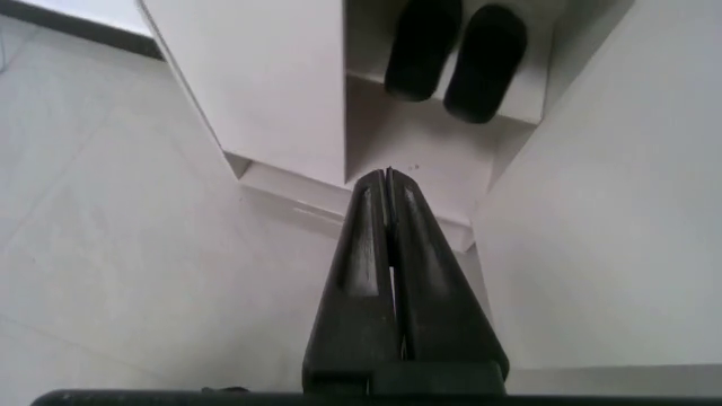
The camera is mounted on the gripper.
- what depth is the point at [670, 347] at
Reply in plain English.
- Somewhere near 284 millimeters.
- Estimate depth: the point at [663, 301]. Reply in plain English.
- 290 millimeters.
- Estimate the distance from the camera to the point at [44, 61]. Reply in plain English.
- Around 1080 millimeters.
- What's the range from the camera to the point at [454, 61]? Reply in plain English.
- Roughly 590 millimeters.
